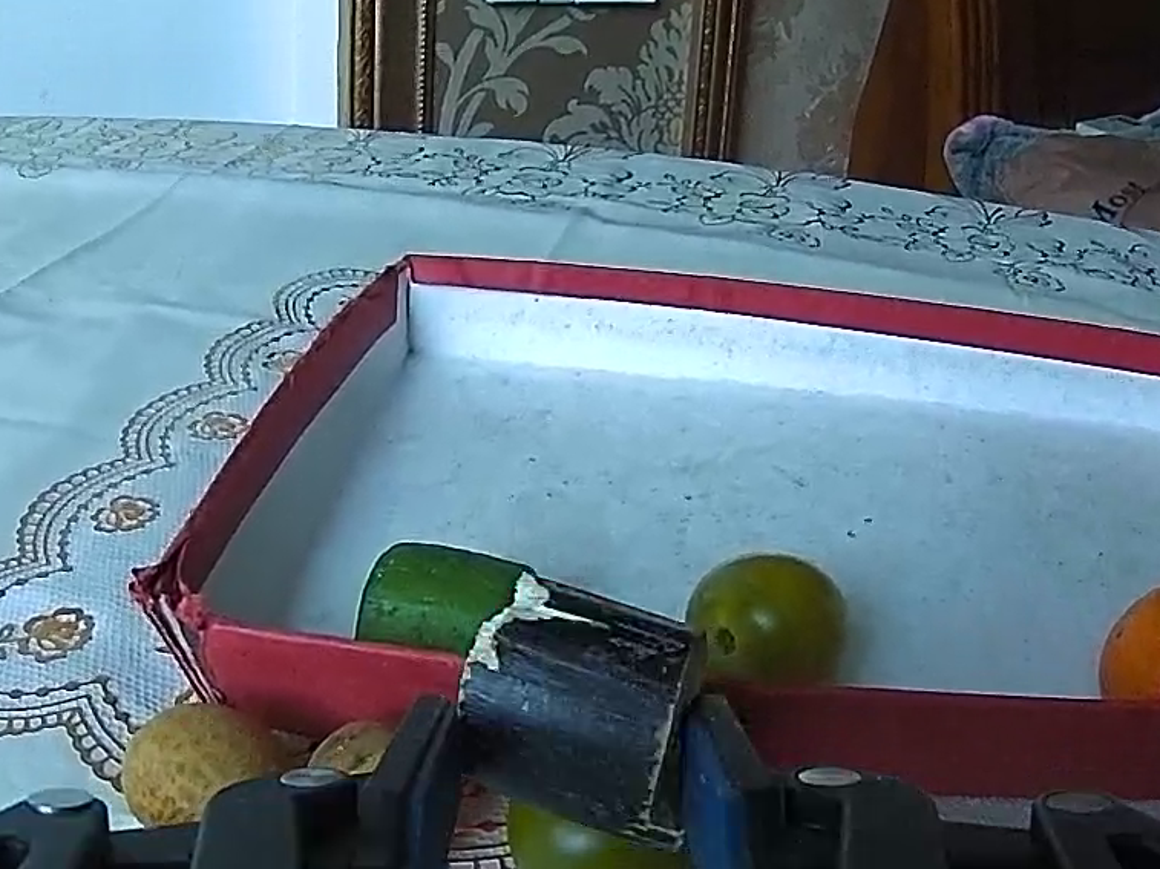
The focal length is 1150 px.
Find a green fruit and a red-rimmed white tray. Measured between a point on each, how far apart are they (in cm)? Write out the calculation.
Green fruit: at (773, 615), depth: about 22.7 cm
Red-rimmed white tray: at (993, 483), depth: about 33.1 cm
Offset in the image plane: about 9.0 cm
Depth offset = 33.1 - 22.7 = 10.4 cm
Straight-line distance = sqrt(offset in the image plane^2 + depth offset^2) = sqrt(9.0^2 + 10.4^2) = 13.8 cm
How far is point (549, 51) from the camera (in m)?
0.988
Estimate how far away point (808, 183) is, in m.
0.624
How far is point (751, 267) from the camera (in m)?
0.485
